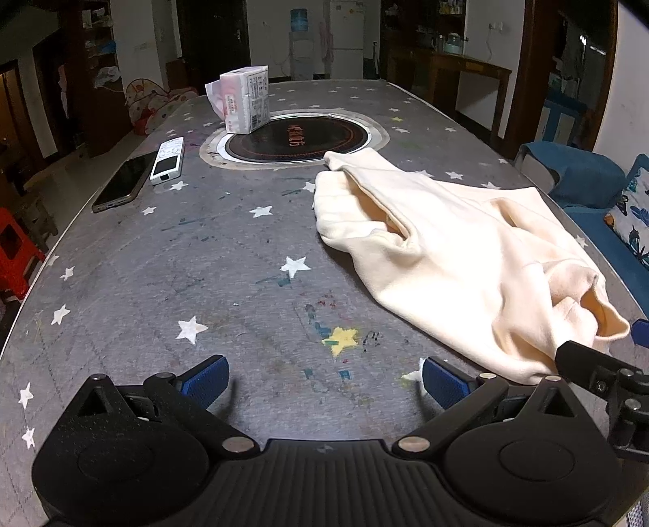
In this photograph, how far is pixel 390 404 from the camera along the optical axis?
0.531 ft

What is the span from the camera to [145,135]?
2620mm

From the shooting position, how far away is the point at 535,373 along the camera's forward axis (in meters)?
0.15

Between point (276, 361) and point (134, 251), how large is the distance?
200 millimetres

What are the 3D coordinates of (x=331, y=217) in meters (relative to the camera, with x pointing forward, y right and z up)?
(0.263, 0.004, 0.060)

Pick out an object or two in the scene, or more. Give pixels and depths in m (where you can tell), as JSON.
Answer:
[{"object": "phone", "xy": [120, 185], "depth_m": 0.356}, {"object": "tissue pack", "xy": [243, 101], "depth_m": 0.432}, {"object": "white remote", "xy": [167, 160], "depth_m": 0.382}, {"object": "red stool", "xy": [16, 251]}, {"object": "grey star-patterned table", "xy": [182, 251], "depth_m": 0.256}, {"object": "round induction plate", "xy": [295, 137], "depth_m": 0.454}]

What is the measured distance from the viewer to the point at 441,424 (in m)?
0.07

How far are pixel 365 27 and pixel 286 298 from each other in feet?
15.59

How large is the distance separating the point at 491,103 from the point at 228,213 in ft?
8.93

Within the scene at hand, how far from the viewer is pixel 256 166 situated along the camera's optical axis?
14.73 inches

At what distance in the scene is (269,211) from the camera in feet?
0.96

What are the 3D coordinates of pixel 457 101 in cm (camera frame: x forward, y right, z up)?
(241.9, 131.0, 185.2)

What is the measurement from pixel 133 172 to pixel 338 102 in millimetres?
476

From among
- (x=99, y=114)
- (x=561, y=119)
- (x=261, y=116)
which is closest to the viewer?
(x=261, y=116)

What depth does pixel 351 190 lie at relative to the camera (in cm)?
29.6

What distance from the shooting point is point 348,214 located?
274mm

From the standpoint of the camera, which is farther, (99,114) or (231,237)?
(99,114)

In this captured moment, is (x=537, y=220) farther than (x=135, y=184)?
No
